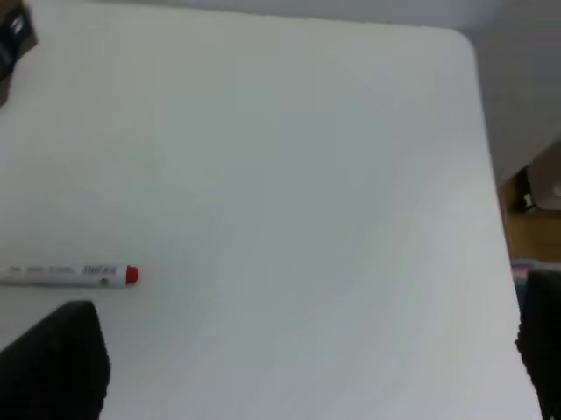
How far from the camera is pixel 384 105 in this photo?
565 millimetres

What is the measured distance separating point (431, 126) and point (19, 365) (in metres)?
0.524

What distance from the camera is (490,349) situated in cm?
46.3

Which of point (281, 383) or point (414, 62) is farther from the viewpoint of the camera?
point (414, 62)

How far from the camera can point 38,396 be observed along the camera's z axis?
0.096 metres

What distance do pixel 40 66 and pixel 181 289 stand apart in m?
0.264

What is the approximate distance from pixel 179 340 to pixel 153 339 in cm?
2.0

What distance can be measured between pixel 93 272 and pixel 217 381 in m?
0.132

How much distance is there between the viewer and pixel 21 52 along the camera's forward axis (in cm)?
50.7

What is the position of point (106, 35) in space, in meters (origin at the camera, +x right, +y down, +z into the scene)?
(-0.179, -0.178, 0.547)

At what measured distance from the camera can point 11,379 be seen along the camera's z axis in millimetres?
89

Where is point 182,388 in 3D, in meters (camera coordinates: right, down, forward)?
(-0.076, 0.136, 0.410)

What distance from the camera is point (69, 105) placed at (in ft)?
1.659

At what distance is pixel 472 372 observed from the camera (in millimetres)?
452

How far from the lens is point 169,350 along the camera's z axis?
0.422 m

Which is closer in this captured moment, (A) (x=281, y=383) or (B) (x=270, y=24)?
(A) (x=281, y=383)

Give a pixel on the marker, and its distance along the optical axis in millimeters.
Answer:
(70, 275), 427 millimeters
